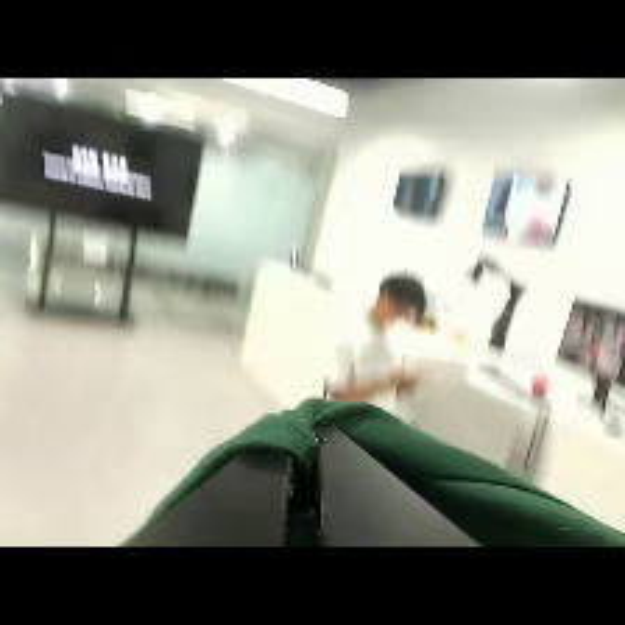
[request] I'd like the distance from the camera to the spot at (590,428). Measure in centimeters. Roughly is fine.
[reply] It's roughly 257 centimeters from the lens.
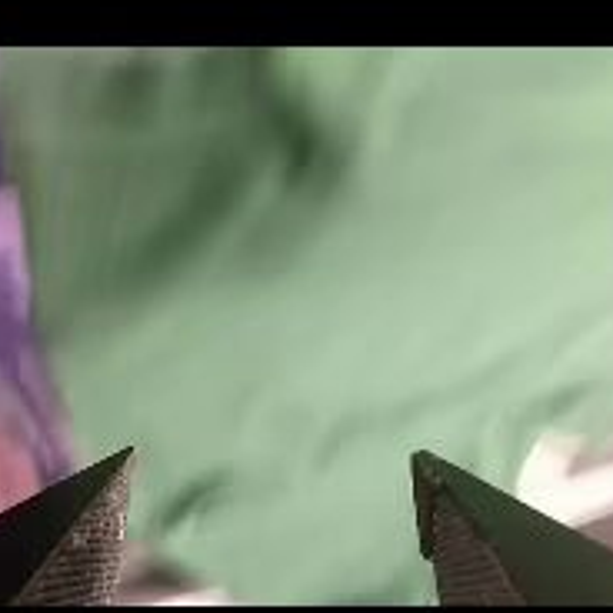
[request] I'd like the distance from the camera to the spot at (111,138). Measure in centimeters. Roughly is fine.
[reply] It's roughly 20 centimeters from the lens.
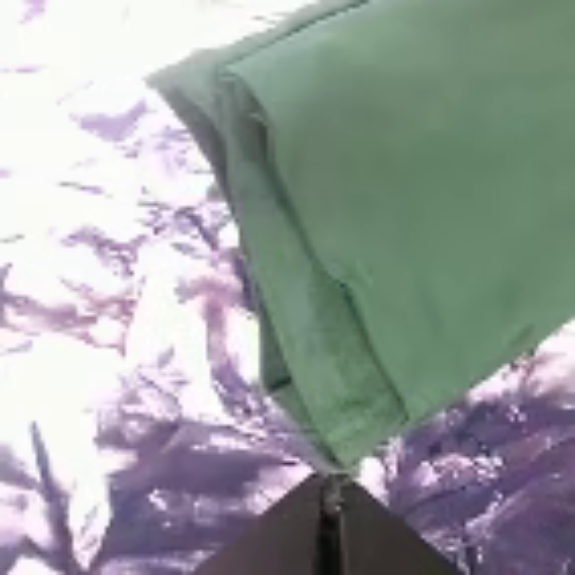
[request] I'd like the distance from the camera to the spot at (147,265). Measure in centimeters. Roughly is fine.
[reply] It's roughly 42 centimeters from the lens.
